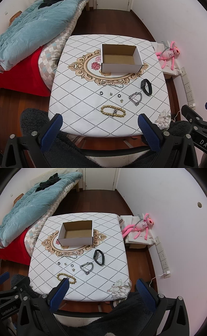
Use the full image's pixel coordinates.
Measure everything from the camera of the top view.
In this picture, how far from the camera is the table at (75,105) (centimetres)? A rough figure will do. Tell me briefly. Maybe 34 cm.
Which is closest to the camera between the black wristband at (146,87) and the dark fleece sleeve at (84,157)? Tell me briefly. The dark fleece sleeve is nearer.
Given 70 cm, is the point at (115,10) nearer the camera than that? No.
